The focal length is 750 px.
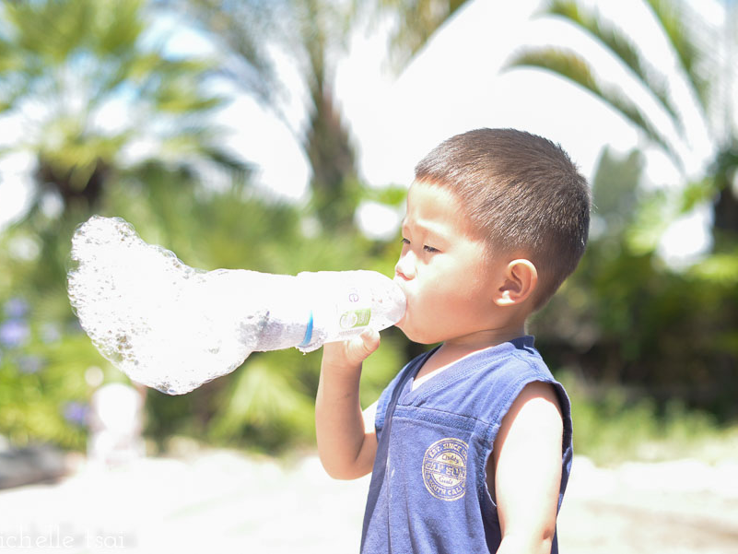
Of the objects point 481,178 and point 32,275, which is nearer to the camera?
point 481,178

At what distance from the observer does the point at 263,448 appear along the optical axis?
7.03 m

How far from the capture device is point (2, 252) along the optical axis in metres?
9.10

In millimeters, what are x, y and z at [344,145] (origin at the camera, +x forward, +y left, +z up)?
(9873, 326, 1728)

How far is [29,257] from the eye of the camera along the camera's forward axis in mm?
8163

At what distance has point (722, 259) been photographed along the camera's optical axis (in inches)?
308

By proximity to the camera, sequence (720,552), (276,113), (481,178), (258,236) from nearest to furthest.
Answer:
(481,178)
(720,552)
(258,236)
(276,113)

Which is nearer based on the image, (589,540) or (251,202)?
(589,540)

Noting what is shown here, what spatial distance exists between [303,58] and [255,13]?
33.7 inches

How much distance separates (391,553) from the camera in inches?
50.9

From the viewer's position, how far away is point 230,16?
9824 millimetres

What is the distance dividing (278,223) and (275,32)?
350cm

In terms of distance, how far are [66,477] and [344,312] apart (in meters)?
5.76

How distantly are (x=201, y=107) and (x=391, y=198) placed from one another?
2.56 metres

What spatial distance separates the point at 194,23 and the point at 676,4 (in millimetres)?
5957

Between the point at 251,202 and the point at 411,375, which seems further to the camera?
the point at 251,202

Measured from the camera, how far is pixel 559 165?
1.36m

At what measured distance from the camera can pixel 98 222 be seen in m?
1.33

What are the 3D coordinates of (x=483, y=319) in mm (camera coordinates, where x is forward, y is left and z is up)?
(1350, -205, -76)

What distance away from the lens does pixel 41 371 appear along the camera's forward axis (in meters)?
7.25

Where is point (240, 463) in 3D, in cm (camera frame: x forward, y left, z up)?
(661, 113, -164)

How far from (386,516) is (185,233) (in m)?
5.98

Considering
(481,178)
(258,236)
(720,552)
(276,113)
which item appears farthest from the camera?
(276,113)
